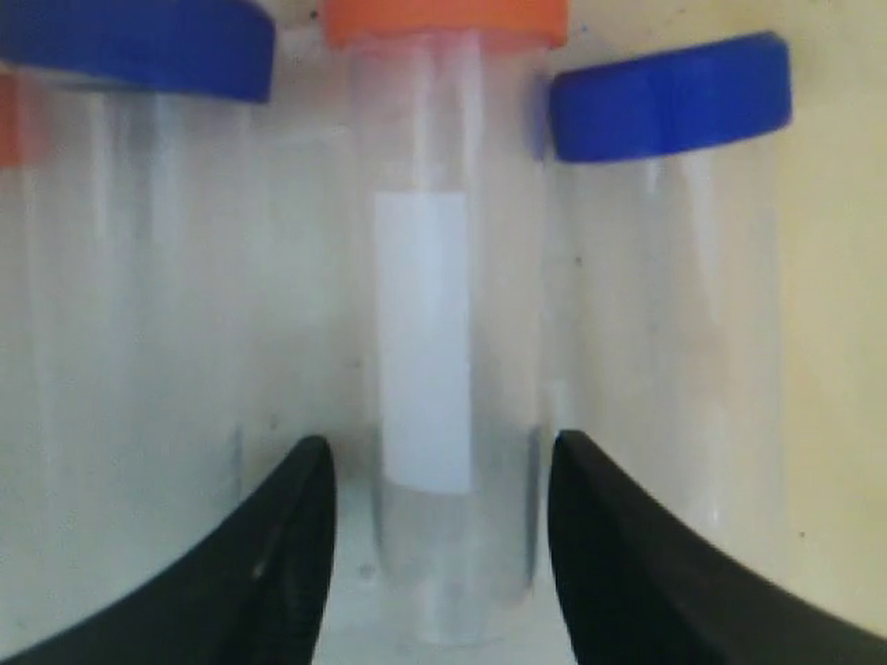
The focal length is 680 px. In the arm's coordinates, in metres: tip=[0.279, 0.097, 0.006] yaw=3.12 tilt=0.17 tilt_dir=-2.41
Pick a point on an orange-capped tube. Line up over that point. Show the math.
Orange-capped tube: pixel (446, 348)
Spot straight below the gripper: (438, 484)
Offset right in the image ≈ -0.001 m
Offset up in the image ≈ 0.027 m
Image right, in the arm's axes = (cos(yaw), sin(yaw)) = (cos(3.12), sin(3.12)) = (-1.000, 0.022)
Image up, in the arm's axes = (-sin(yaw), cos(yaw)) = (-0.022, -1.000)
Move = offset right × image right + offset up × image up = -0.001 × (-1.000, 0.022) + 0.027 × (-0.022, -1.000) = (0.000, -0.027) m
Target = tip + move = (0.279, 0.097) + (0.000, -0.027) = (0.279, 0.070) m
Length of the move = √(0.000² + (-0.027)²) = 0.027 m
Lined up to begin with (within 0.02 m)? 0.027 ≥ 0.02, so no
